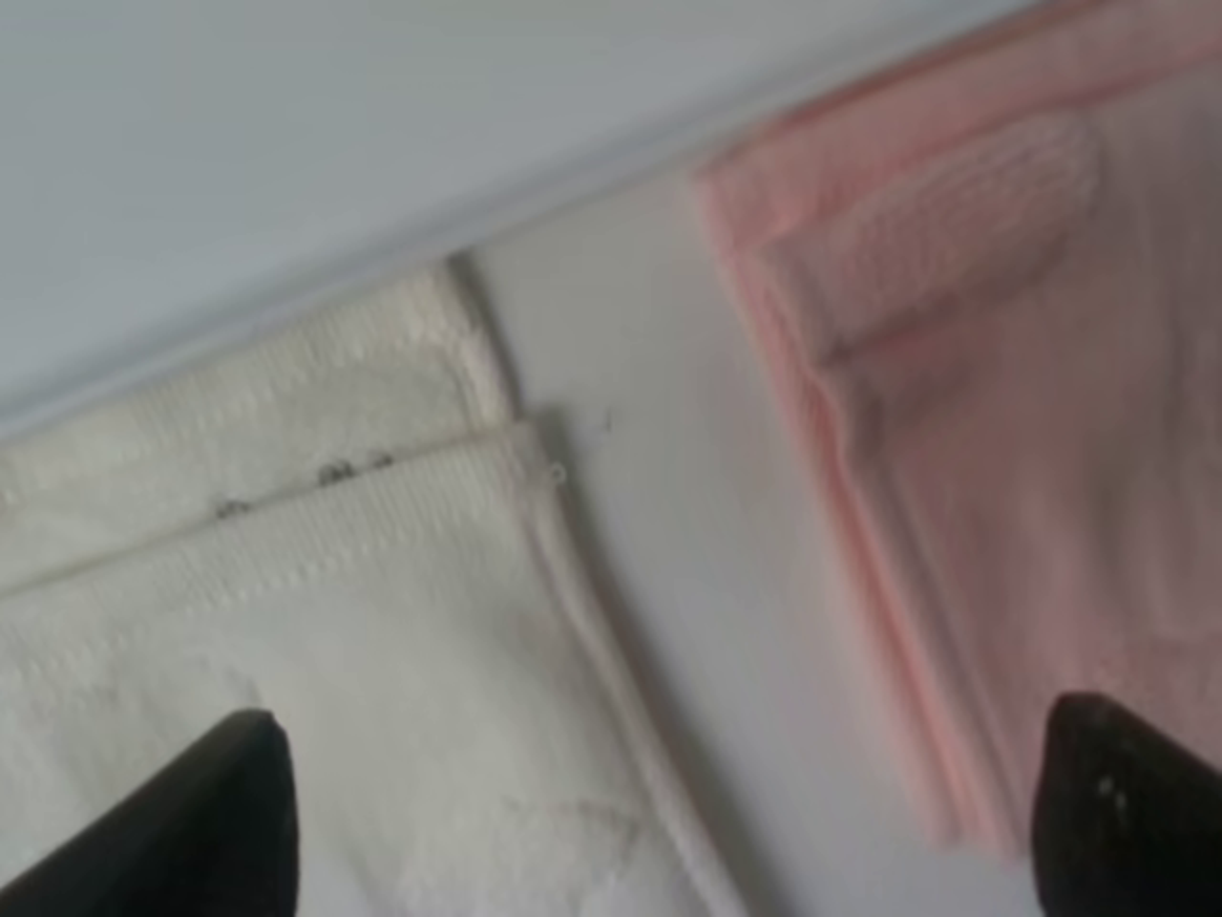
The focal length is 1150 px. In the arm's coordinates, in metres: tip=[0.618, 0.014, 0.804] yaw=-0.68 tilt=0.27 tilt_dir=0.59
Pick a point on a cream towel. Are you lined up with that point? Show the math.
Cream towel: at (346, 652)
Where the gripper would land: (612, 607)
Error right in the image ≈ -0.040 m
Error up in the image ≈ -0.006 m
Image right, in the arm's axes = (cos(yaw), sin(yaw)) = (cos(-0.68), sin(-0.68)) = (0.778, -0.629)
Image up, in the arm's axes = (-sin(yaw), cos(yaw)) = (0.629, 0.778)
Move = error right · image right + error up · image up = -0.040 · (0.778, -0.629) + (-0.006) · (0.629, 0.778) = (-0.035, 0.020) m
Goal = tip + move = (0.618, 0.014) + (-0.035, 0.020) = (0.583, 0.034) m
Distance to move = √((-0.035)² + 0.020²) = 0.040 m
Lined up (within 0.02 m)? 0.040 ≥ 0.02, so no
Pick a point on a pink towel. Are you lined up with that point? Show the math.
Pink towel: at (1012, 480)
Where the gripper would land: (612, 607)
Error right in the image ≈ 0.062 m
Error up in the image ≈ 0.018 m
Image right, in the arm's axes = (cos(yaw), sin(yaw)) = (cos(-0.68), sin(-0.68)) = (0.778, -0.629)
Image up, in the arm's axes = (-sin(yaw), cos(yaw)) = (0.629, 0.778)
Move = error right · image right + error up · image up = 0.062 · (0.778, -0.629) + 0.018 · (0.629, 0.778) = (0.060, -0.025) m
Goal = tip + move = (0.618, 0.014) + (0.060, -0.025) = (0.678, -0.011) m
Distance to move = √(0.060² + (-0.025)²) = 0.065 m
Lined up (within 0.02 m)? 0.065 ≥ 0.02, so no
